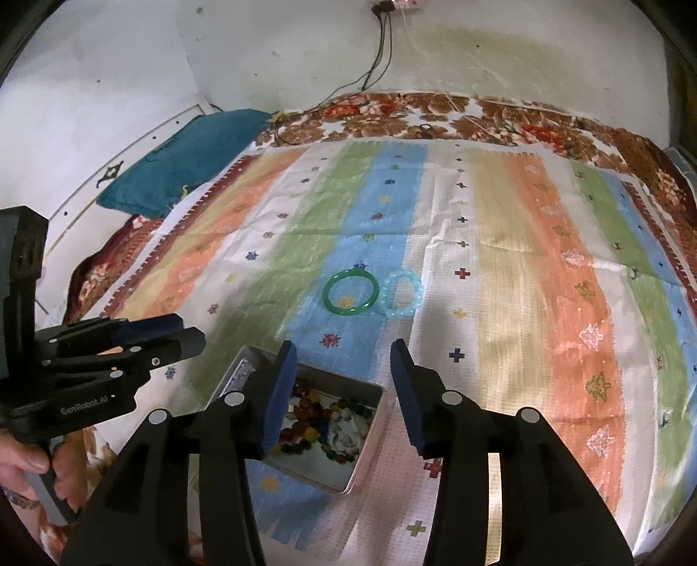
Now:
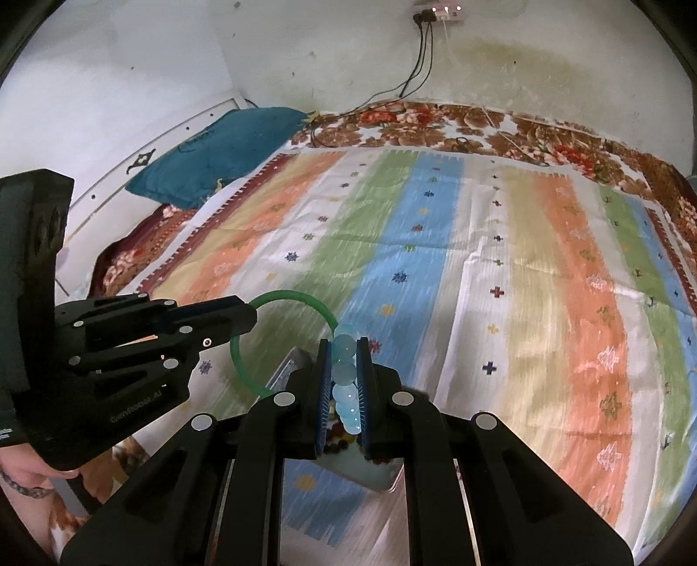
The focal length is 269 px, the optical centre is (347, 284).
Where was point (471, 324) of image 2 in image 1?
[435, 309]
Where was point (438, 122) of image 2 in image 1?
[401, 112]
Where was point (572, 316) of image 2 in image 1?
[548, 294]
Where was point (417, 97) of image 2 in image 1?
[379, 88]
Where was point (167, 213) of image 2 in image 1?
[136, 224]
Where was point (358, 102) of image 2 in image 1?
[321, 97]
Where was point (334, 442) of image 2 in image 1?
[295, 441]
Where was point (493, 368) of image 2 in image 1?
[461, 355]
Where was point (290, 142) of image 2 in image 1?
[254, 143]
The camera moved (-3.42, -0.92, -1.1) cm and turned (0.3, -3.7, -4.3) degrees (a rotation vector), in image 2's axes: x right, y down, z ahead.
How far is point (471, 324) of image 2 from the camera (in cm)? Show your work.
In image 1: (435, 309)
Lens distortion: too large to triangulate
Depth by eye ~ 30.1 cm
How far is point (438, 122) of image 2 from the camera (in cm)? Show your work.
In image 1: (401, 112)
Lens distortion: too large to triangulate
Depth by eye ~ 74.7 cm
